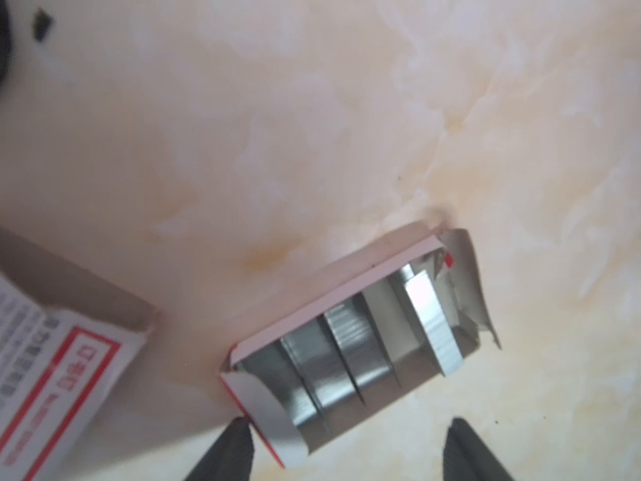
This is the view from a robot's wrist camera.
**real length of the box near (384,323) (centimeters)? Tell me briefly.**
Roughly 8.1 centimetres.

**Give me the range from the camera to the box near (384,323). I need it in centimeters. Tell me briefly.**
Looks like 11.0 centimetres.

